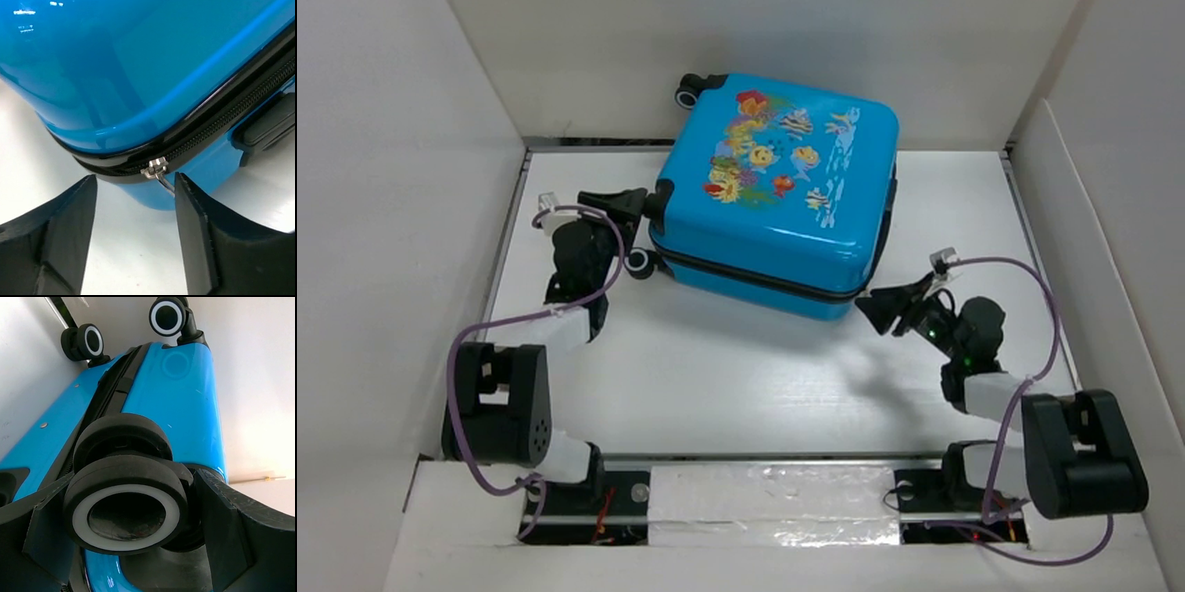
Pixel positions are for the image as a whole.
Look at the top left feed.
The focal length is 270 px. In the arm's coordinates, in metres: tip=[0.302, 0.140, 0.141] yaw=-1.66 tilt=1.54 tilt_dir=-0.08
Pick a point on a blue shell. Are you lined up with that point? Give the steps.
Blue shell: pixel (150, 54)
Spot straight below the gripper: (191, 247)
Error right in the picture ≈ 0.031 m (as if seen from straight overhead; perspective puts the point's pixel left of the landing spot)
Error up in the picture ≈ 0.027 m
Picture right, in the arm's axes = (cos(yaw), sin(yaw)) = (cos(-1.66), sin(-1.66)) = (-0.089, -0.996)
Picture up, in the arm's axes = (-sin(yaw), cos(yaw)) = (0.996, -0.089)
Move = error right × picture right + error up × picture up = 0.031 × (-0.089, -0.996) + 0.027 × (0.996, -0.089) = (0.024, -0.033) m
Target = tip + move = (0.302, 0.140) + (0.024, -0.033) = (0.326, 0.107) m
Distance to move = √(0.024² + (-0.033)²) = 0.041 m
Lined up (within 0.02 m)? 0.041 ≥ 0.02, so no
